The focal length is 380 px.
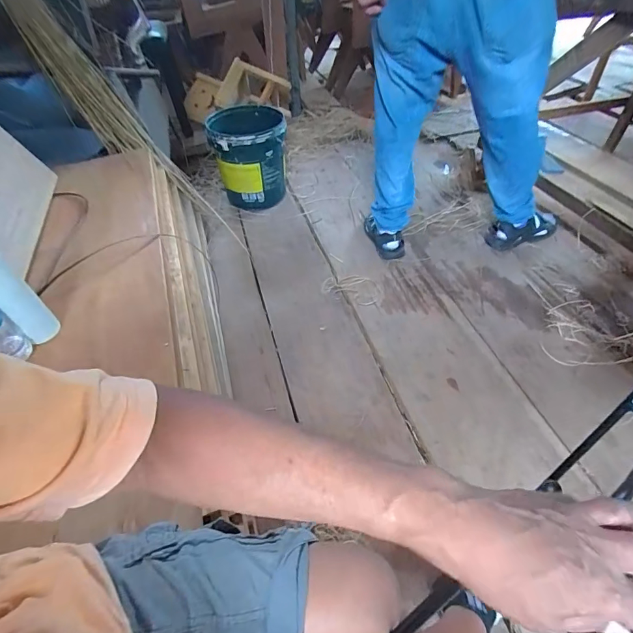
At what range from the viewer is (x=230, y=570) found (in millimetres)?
378

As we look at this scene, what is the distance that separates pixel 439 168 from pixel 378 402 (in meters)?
1.35

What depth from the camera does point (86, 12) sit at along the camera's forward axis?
122.9 cm

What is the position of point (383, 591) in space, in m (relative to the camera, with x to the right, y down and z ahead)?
(0.066, 0.274, 0.379)

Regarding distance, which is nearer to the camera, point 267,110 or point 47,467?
point 47,467

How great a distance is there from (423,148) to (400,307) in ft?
3.84

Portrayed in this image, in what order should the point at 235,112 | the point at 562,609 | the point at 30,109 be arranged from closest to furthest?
the point at 562,609, the point at 30,109, the point at 235,112

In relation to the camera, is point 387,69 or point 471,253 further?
point 471,253

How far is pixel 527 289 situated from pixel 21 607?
1.33 m

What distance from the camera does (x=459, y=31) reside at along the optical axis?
91.9 cm

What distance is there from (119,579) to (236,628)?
0.407ft

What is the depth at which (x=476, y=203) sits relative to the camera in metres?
1.52

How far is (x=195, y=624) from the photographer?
34.6 centimetres

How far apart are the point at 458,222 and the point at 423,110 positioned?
468 millimetres

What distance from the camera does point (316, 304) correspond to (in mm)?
1232

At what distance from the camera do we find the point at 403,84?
1055 millimetres

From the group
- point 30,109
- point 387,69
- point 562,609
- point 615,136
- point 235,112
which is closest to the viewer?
point 562,609

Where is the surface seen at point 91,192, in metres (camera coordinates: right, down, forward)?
(-0.700, -0.386, 1.183)

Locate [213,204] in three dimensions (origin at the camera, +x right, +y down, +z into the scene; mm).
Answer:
(-439, -475, 1617)

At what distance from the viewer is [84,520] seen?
523mm

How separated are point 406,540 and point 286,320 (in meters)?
0.99

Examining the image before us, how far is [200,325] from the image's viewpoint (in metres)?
0.96
